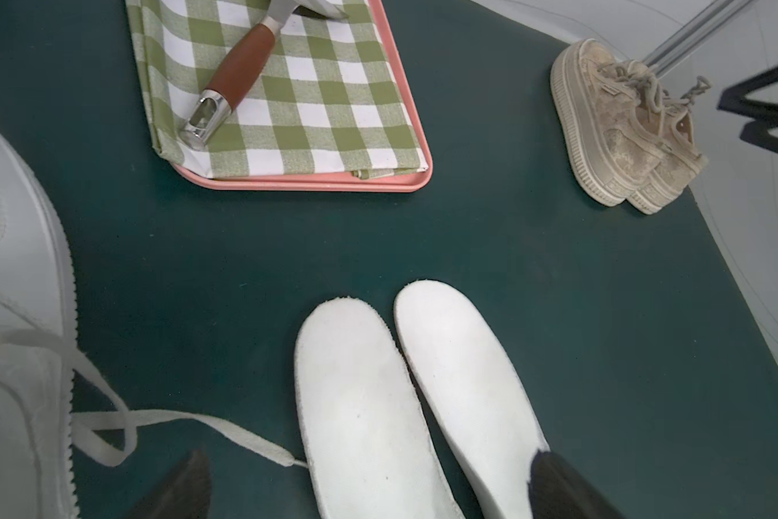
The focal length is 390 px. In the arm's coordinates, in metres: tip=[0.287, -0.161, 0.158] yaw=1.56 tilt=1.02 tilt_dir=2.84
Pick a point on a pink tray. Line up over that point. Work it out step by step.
Pink tray: pixel (302, 182)
Spot straight below the gripper: (261, 482)
Offset right in the picture ≈ 0.004 m
Offset up in the picture ≈ 0.183 m
Picture right, in the arm's axes = (cos(yaw), sin(yaw)) = (cos(1.56), sin(1.56)) = (0.011, 1.000)
Picture up, in the arm's axes = (-sin(yaw), cos(yaw)) = (-1.000, 0.011)
Move = offset right × picture right + offset up × picture up = 0.004 × (0.011, 1.000) + 0.183 × (-1.000, 0.011) = (-0.183, 0.006) m
Target = tip + move = (0.287, -0.161) + (-0.183, 0.006) = (0.104, -0.155) m
Length of the move = √((-0.183)² + 0.006²) = 0.183 m
Lined up before moving (within 0.02 m)? 0.183 ≥ 0.02, so no
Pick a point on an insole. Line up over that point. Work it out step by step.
Insole: pixel (391, 514)
Spot straight below the gripper: (261, 482)
Offset right in the picture ≈ 0.069 m
Offset up in the picture ≈ -0.014 m
Picture right, in the arm's axes = (cos(yaw), sin(yaw)) = (cos(1.56), sin(1.56)) = (0.011, 1.000)
Picture up, in the arm's axes = (-sin(yaw), cos(yaw)) = (-1.000, 0.011)
Move = offset right × picture right + offset up × picture up = 0.069 × (0.011, 1.000) + (-0.014) × (-1.000, 0.011) = (0.015, 0.069) m
Target = tip + move = (0.287, -0.161) + (0.015, 0.069) = (0.302, -0.092) m
Length of the move = √(0.015² + 0.069²) = 0.071 m
Lined up before moving (within 0.02 m)? 0.071 ≥ 0.02, so no
